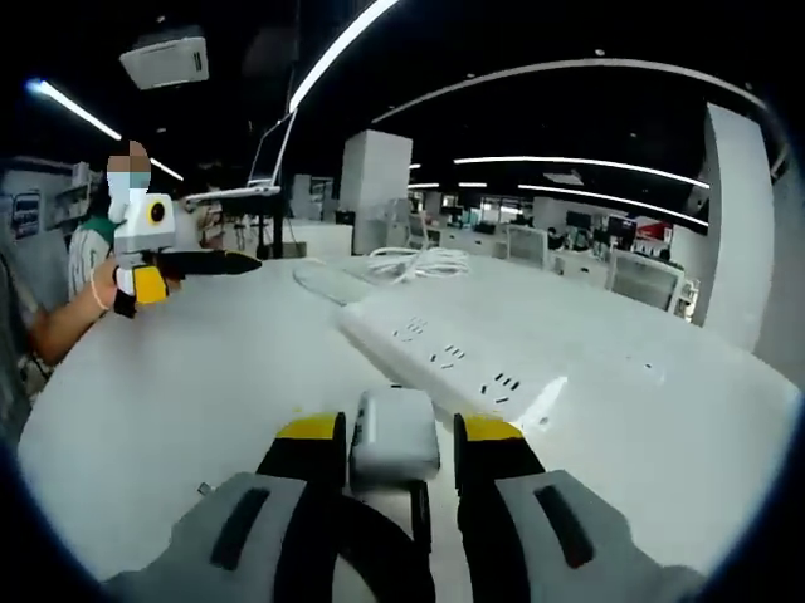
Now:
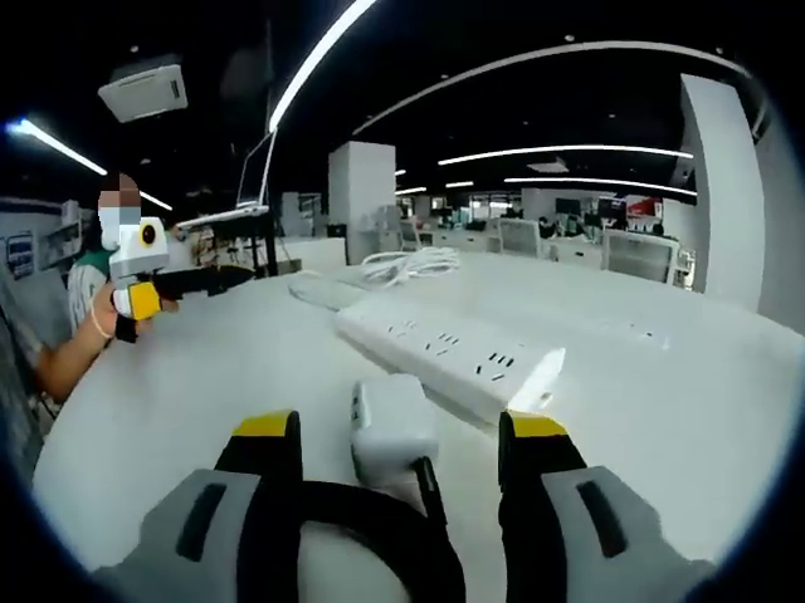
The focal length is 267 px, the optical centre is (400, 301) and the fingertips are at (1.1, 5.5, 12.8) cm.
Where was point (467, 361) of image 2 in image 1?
[472, 379]
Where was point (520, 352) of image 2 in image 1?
[525, 376]
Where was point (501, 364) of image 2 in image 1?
[506, 387]
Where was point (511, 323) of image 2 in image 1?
[513, 340]
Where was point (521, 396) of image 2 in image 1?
[522, 420]
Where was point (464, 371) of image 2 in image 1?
[469, 389]
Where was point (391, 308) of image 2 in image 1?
[397, 308]
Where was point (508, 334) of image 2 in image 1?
[511, 352]
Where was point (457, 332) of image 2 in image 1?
[463, 346]
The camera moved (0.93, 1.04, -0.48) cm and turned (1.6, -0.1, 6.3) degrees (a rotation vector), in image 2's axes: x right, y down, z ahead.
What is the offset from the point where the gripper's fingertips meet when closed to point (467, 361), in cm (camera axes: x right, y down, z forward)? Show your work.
Same point in image 1: (472, 379)
Lens distortion: too large to triangulate
Depth by eye ≈ 16.8 cm
Right of the camera ≈ 4.4 cm
Down from the camera ≈ 4.0 cm
Offset = (right, down, depth) - fingertips = (4.4, 4.0, 16.8) - (1.1, 5.5, 12.8) = (3.3, -1.5, 4.0) cm
Between the fingers? no
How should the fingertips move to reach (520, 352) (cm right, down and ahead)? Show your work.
Same point in image 1: (525, 376)
Lens distortion: too large to triangulate
Depth by eye ≈ 15.8 cm
Right of the camera ≈ 7.7 cm
Down from the camera ≈ 3.3 cm
Offset = (right, down, depth) - fingertips = (7.7, 3.3, 15.8) - (1.1, 5.5, 12.8) = (6.6, -2.2, 3.0) cm
Between the fingers? no
